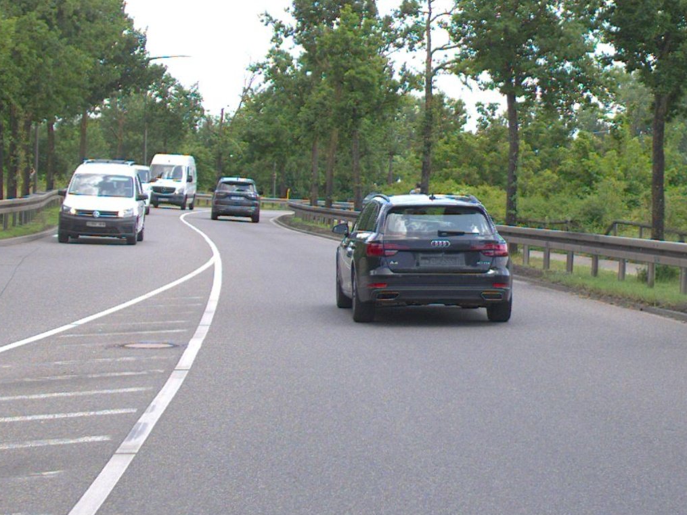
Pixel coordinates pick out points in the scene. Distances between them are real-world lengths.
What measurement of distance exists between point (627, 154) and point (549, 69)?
2030 centimetres

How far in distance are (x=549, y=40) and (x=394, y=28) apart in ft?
78.6

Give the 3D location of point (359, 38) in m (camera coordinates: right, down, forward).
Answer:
(0.47, -6.64, 70.68)

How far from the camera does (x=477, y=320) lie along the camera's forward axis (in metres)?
26.8

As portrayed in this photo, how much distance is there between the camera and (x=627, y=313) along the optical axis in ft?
93.3

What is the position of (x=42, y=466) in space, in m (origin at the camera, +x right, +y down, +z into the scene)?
(-1.66, 1.15, 12.91)

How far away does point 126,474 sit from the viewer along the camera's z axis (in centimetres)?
1256

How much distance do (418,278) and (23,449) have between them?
1131 centimetres

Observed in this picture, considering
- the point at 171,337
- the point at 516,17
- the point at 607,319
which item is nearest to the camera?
the point at 171,337

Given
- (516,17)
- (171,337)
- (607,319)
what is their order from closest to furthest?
(171,337), (607,319), (516,17)

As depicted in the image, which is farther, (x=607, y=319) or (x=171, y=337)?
(x=607, y=319)

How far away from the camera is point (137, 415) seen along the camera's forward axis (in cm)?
1566

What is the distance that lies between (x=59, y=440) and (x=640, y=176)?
46588 mm

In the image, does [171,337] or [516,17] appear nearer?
[171,337]

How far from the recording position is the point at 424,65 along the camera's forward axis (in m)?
71.5

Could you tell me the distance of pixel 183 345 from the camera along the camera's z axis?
22.4 meters

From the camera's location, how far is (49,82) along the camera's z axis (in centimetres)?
7161

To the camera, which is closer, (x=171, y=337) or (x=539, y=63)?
(x=171, y=337)

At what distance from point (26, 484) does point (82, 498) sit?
1.90 ft

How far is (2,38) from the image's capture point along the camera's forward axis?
47.4 m

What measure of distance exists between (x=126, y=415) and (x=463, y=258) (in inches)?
369

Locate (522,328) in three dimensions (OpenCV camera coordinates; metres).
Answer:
(1.97, 0.78, 25.50)

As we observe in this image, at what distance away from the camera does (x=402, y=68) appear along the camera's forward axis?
235ft
